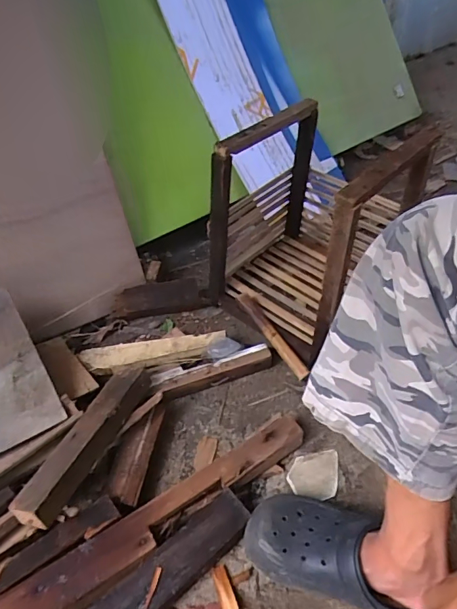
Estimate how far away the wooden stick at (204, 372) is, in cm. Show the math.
Edges: (153, 393), (271, 352)
True size ≈ 23.5 cm
Size in the image = √((271 − 153)² + (393 − 352)²) = 125 px
Focal length ≈ 440 px
Distance = focal length × true size / size in the image = 440 × 23.5 / 125 = 82.7 cm
